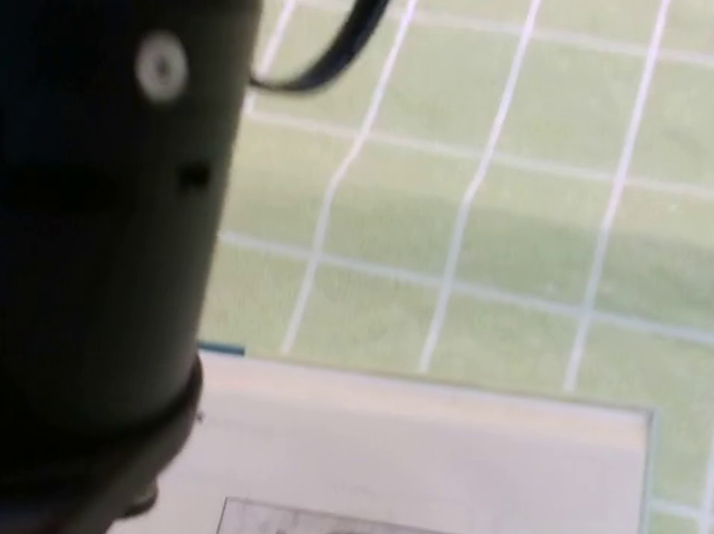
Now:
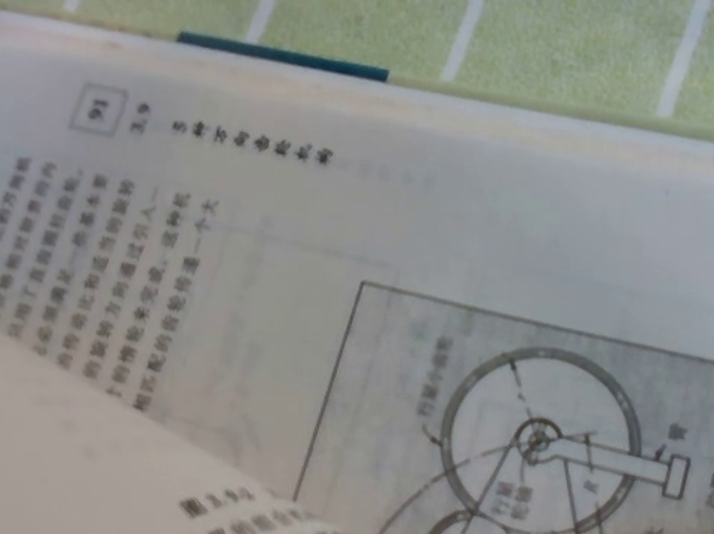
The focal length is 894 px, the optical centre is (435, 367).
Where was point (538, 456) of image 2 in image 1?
out of view
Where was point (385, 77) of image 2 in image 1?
[243, 353]
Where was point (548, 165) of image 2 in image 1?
[344, 411]
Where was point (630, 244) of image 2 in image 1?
[393, 461]
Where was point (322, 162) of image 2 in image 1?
[199, 420]
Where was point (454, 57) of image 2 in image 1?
[290, 336]
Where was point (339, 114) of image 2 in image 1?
[210, 384]
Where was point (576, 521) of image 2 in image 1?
out of view
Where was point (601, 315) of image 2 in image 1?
[378, 509]
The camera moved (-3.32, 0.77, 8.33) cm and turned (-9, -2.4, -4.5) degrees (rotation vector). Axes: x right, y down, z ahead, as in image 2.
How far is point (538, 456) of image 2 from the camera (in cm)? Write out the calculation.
Match in image 1: out of view, so can't triangulate
Depth ≈ 14.2 cm
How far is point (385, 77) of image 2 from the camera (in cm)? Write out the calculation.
Match in image 1: (243, 353)
Lens distortion: small
Corrected for the turn = (243, 353) rotated by (9, 2.4, 4.5) degrees = (286, 198)
Disparity in y = 198 − 77 = 121 px
Pixels from centre = 198 − 367 = -169 px
Depth = (focal length × move down − pixels from centre × move ahead) / disparity = (894 × 0.77 − (-169) × 8.33) / 121 = (688.38 − (-1407.77)) / 121 = 2096.15 / 121 = 17.3 cm
